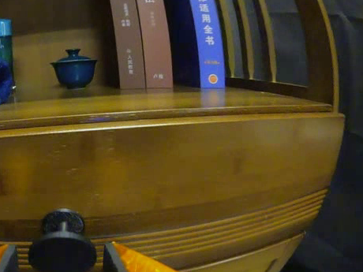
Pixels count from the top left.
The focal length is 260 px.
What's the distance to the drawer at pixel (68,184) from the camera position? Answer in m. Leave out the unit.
0.134

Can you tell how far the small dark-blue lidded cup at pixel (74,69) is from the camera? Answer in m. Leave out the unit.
0.337

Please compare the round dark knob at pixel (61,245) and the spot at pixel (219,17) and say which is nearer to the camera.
round dark knob at pixel (61,245)

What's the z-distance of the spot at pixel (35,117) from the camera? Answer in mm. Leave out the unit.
133

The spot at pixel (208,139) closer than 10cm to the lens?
No.

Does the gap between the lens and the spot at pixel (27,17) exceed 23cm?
Yes.

